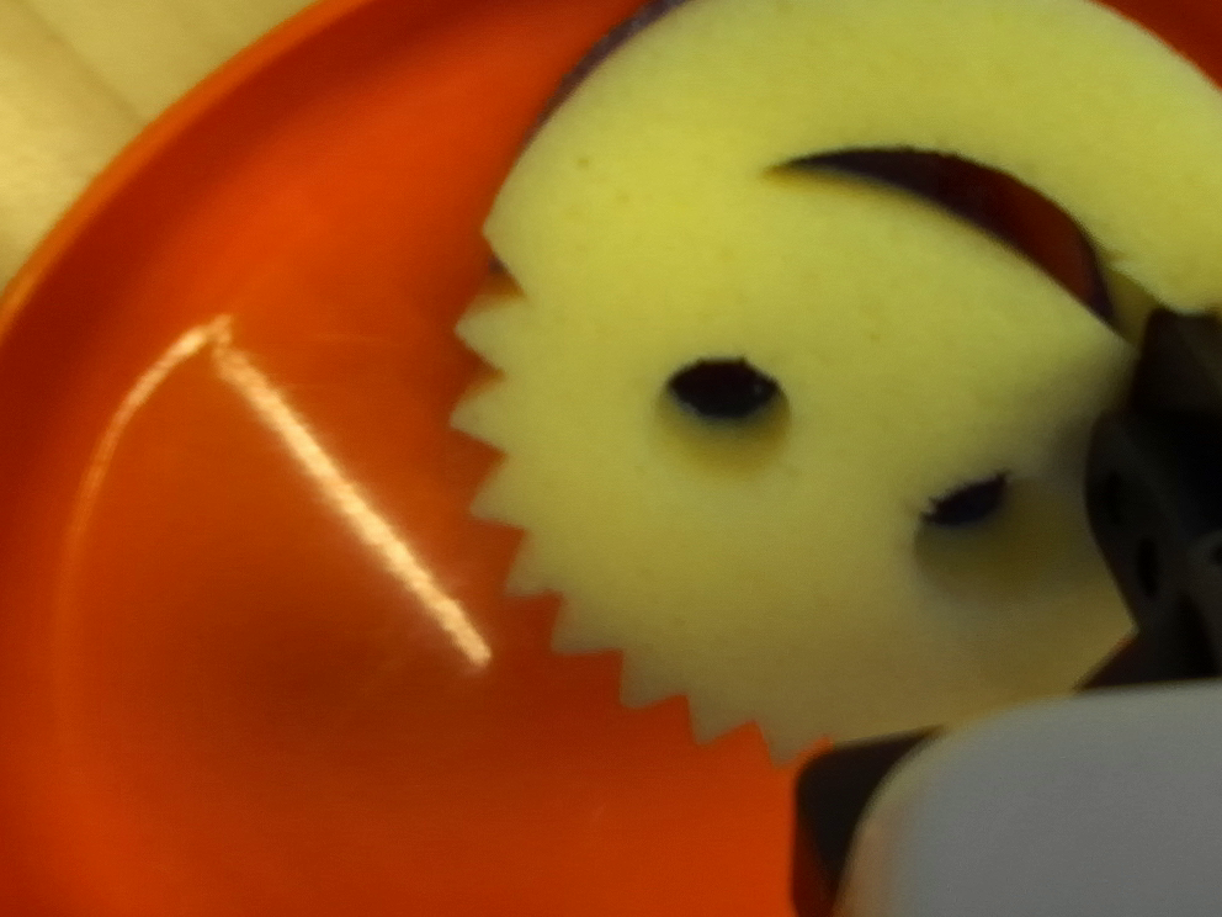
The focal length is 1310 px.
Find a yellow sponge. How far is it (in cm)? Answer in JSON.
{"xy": [797, 507], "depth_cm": 16.0}
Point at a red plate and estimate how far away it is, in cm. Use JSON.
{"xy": [288, 816], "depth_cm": 21.0}
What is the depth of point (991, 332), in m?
0.15
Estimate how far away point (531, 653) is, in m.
0.21
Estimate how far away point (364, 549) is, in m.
0.20
